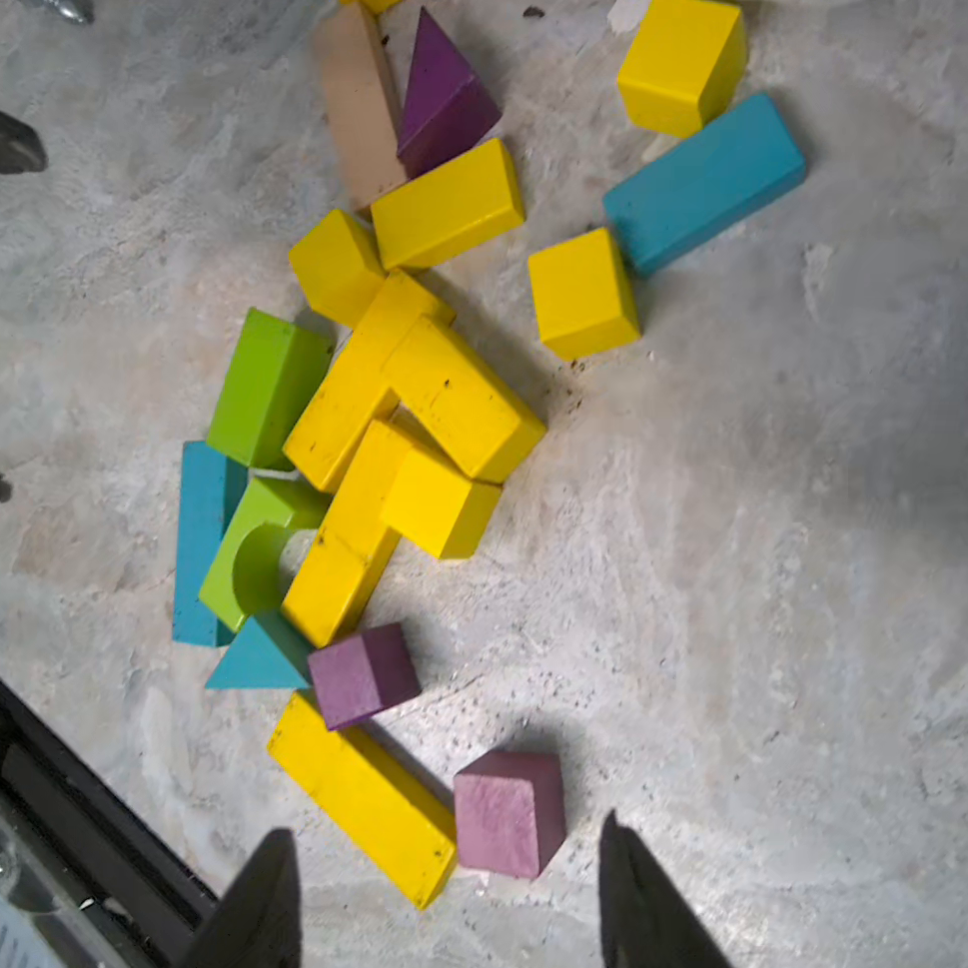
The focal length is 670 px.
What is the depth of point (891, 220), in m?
0.221
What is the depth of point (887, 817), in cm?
20.8
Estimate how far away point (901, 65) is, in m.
0.224
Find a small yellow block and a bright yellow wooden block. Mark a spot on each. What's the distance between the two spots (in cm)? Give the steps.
Small yellow block: at (686, 62), depth ≈ 22.6 cm
Bright yellow wooden block: at (353, 778), depth ≈ 27.1 cm
Difference across the image ≈ 26.9 cm
Depth difference = 27.1 − 22.6 = 4.5 cm
Total distance = √(difference across the image² + depth difference²) = √(26.9² + 4.5²) = 27.3 cm
